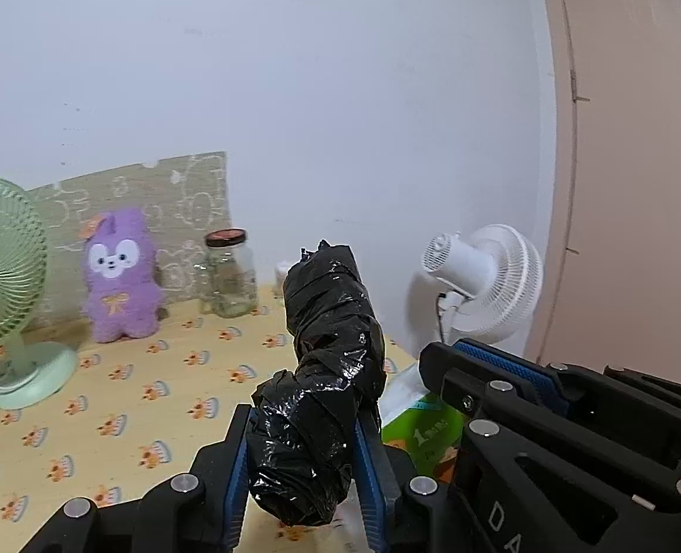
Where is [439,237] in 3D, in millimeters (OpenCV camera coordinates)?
(216, -87, 772)

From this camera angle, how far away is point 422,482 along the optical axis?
70 millimetres

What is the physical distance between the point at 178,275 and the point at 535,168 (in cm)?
109.9

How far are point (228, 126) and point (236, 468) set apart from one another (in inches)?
25.57

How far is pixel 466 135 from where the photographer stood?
2.854ft

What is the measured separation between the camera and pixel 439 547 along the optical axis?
0.050 metres

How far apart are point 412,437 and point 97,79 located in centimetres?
69.4

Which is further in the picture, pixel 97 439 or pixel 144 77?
pixel 144 77

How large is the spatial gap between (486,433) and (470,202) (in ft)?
3.174

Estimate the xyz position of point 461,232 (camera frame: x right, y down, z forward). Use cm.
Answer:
(33.7, -12.7, 96.2)

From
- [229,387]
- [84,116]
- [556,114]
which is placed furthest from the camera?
[556,114]

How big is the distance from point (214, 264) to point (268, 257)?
0.173 metres

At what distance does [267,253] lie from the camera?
72.5 cm

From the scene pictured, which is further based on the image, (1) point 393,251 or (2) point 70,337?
(1) point 393,251

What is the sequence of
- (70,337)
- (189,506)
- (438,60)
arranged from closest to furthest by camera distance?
(189,506) < (70,337) < (438,60)

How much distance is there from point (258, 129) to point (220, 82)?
119mm

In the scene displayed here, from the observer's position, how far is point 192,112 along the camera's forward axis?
1.864 feet

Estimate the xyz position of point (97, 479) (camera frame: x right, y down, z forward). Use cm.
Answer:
(-24.1, 19.9, 25.8)

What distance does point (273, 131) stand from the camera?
65.2 cm

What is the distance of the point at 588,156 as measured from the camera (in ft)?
2.979

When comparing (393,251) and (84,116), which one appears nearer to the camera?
(84,116)

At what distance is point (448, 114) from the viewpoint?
2.700 ft

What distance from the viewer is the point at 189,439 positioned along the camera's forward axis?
1.086 ft
